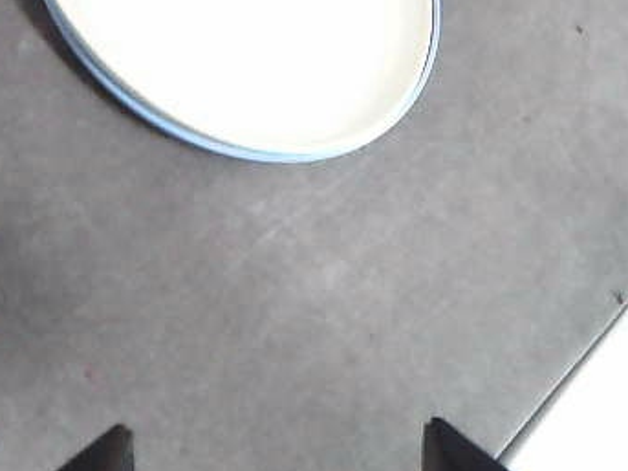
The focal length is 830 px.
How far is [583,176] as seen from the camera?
0.47 metres

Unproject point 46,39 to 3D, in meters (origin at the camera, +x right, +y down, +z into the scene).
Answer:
(-0.114, -0.084, 0.353)

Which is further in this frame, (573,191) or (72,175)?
(573,191)

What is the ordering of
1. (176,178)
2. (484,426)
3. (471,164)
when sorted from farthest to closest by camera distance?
1. (471,164)
2. (484,426)
3. (176,178)

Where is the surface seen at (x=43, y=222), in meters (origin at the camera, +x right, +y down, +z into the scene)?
(-0.108, -0.005, 0.328)

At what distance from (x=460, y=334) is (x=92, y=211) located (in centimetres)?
18.2

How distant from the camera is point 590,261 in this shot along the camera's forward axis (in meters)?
0.45

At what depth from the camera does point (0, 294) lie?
0.31 metres

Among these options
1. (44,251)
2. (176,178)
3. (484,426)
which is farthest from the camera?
(484,426)

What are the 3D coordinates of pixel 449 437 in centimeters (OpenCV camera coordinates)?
(1.8, 2.7, 11.3)

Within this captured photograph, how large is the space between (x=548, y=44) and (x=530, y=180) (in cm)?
9.0

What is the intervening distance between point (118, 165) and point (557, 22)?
0.28 meters

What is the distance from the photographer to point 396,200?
0.41m

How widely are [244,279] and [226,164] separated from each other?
5.4 centimetres

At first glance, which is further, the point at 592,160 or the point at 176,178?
the point at 592,160

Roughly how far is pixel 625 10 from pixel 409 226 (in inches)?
8.99

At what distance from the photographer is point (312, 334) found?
0.37 metres

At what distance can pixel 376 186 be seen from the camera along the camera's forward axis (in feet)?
1.33

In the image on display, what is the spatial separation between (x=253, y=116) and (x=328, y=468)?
16.0 cm

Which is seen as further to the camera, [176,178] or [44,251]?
[176,178]

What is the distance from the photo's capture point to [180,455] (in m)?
0.33

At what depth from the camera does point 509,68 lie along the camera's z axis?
0.47 metres

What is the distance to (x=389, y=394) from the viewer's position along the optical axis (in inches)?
14.72
